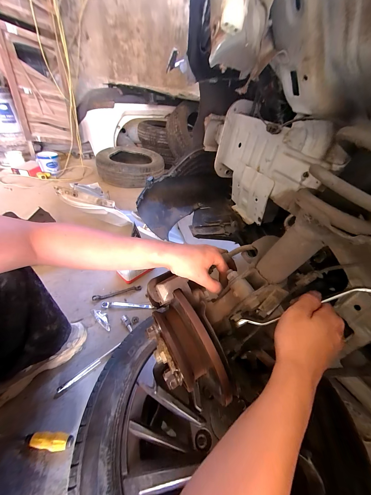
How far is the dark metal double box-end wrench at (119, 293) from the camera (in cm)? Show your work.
Opposite edges: (92, 299), (141, 287)
Real span across the view ≈ 21.6 cm
Span in the image = sqrt((141 - 92)^2 + (299 - 287)^2) = 50 px
Focal length ≈ 180 px
Distance from the camera = focal length * real span / span in the image = 180 * 21.6 / 50 = 77.8 cm
